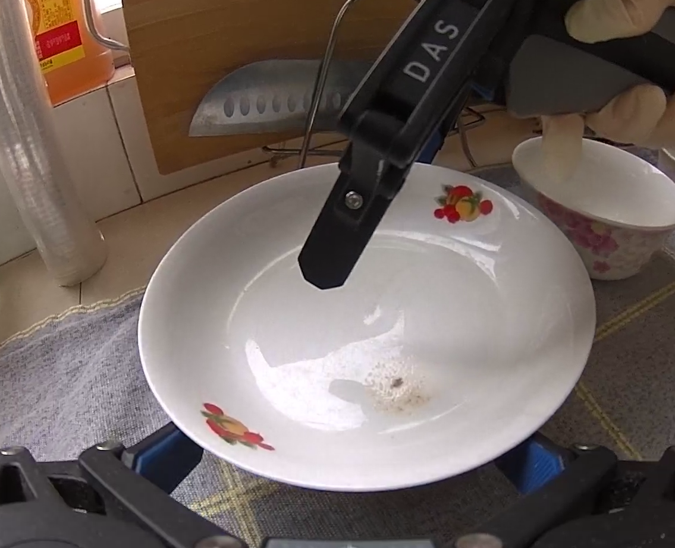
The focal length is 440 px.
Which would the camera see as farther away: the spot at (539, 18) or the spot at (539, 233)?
The spot at (539, 233).
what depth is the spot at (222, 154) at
26 centimetres.
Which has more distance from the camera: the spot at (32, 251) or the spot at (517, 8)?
The spot at (32, 251).
